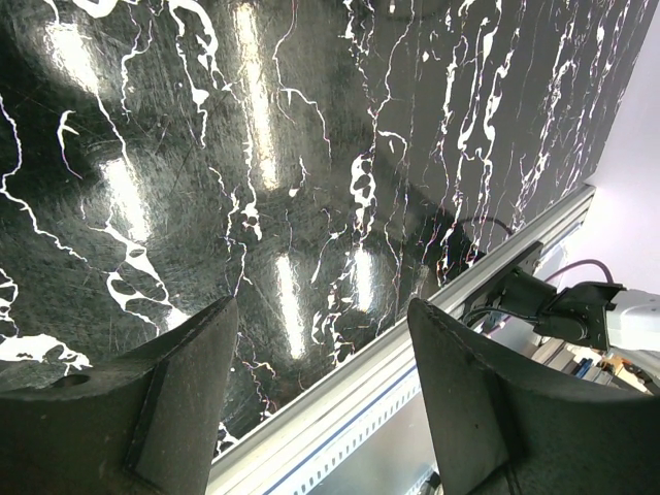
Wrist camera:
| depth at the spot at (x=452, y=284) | 47.9 cm. |
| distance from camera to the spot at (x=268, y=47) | 20.1 cm. |
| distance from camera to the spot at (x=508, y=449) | 7.0 cm. |
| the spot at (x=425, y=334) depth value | 12.5 cm. |
